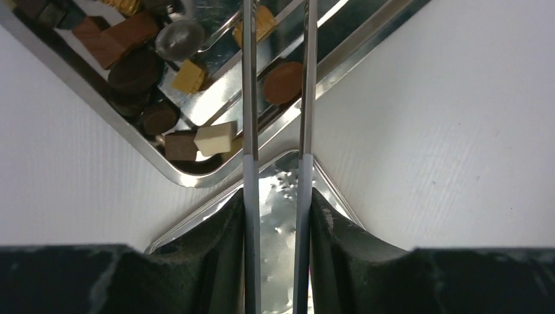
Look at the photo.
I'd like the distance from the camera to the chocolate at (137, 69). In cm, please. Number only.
19.5
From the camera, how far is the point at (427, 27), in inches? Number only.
8.9
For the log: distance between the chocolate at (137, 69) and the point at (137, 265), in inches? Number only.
7.5
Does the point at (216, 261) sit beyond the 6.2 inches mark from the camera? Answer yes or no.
No
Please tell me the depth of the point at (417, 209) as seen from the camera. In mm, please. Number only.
269
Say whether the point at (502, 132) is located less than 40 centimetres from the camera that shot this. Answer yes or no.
Yes
